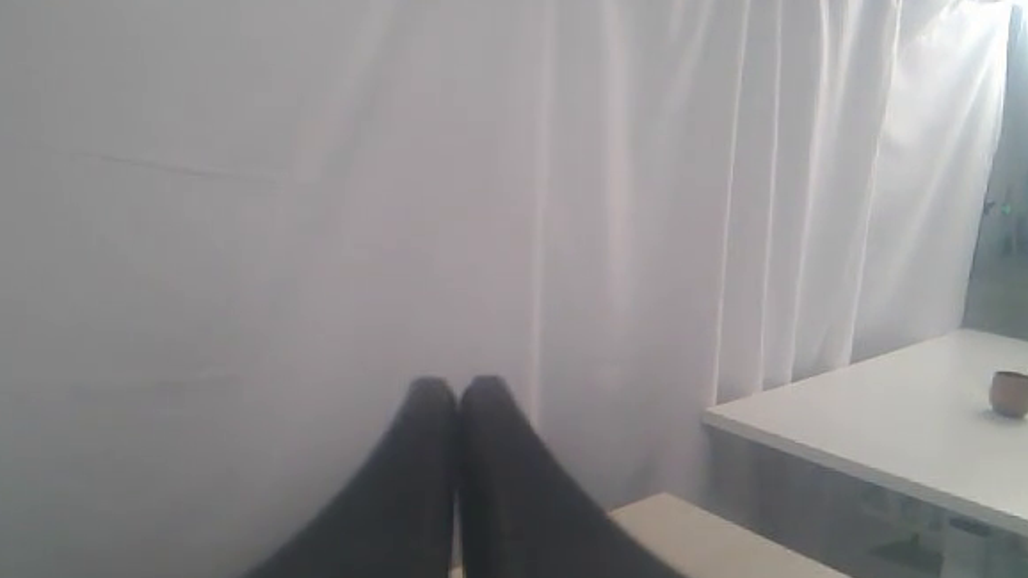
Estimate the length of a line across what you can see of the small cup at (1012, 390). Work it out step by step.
Real size ≈ 8.7 cm
Opposite edges: (1012, 370), (1012, 418)
Apparent size = 418 - 370 = 48 px
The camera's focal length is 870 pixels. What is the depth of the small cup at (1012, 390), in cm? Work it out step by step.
Depth = focal length * real size / apparent size = 870 * 8.7 / 48 = 157.7 cm
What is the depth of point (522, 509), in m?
0.082
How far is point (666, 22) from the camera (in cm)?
130.1
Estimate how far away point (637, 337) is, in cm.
144.2
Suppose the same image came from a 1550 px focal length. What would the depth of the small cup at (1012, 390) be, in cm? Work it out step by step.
Depth = focal length * real size / apparent size = 1550 * 8.7 / 48 = 280.9 cm
